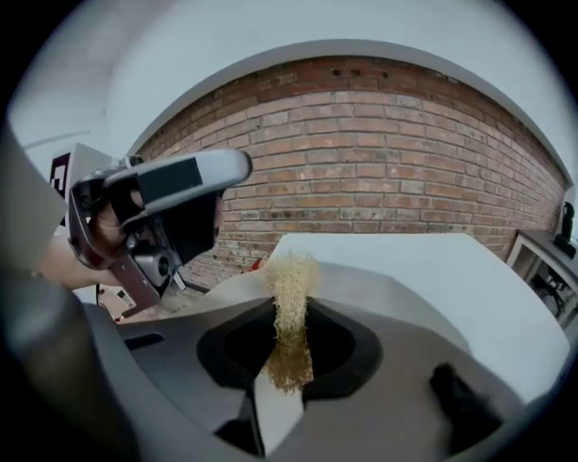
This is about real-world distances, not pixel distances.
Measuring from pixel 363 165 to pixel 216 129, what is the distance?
690mm

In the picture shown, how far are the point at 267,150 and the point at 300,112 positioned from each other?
0.201m

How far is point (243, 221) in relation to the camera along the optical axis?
70.0 cm

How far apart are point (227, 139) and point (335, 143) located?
48.8cm

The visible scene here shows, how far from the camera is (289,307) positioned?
94 mm

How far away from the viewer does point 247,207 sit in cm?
66.0

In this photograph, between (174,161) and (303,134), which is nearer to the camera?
(174,161)

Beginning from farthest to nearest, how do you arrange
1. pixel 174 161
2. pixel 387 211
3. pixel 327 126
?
pixel 387 211
pixel 327 126
pixel 174 161

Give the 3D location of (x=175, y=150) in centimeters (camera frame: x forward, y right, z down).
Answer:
(62.2, -71.6, -50.1)

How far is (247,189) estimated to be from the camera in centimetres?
61.6

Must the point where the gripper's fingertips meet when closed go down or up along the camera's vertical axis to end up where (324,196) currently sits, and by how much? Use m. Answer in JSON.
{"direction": "up", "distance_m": 0.195}

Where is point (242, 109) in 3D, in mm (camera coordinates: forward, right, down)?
(464, -213, -534)

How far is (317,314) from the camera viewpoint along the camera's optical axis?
0.270ft

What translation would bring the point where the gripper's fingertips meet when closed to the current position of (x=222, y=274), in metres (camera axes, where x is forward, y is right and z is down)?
(0.862, -0.524, 0.291)

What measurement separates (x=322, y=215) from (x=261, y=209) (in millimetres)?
290

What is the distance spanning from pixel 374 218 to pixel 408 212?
0.520 ft

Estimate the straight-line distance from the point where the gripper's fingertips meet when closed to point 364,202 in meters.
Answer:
0.536

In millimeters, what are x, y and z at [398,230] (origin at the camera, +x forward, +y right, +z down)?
(514, 480, 0)

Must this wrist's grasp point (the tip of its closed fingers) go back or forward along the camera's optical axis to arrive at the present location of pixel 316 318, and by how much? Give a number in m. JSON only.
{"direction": "back", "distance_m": 0.023}

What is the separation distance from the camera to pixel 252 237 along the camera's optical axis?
28.73 inches

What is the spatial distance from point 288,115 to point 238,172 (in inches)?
21.45

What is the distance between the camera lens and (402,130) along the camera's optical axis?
1.165 ft

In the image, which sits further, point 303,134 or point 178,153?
point 178,153

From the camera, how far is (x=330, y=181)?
0.513m

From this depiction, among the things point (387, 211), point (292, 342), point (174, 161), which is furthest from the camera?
point (387, 211)

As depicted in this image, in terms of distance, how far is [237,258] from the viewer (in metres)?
0.838

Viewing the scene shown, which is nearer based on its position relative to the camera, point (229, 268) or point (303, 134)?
point (303, 134)
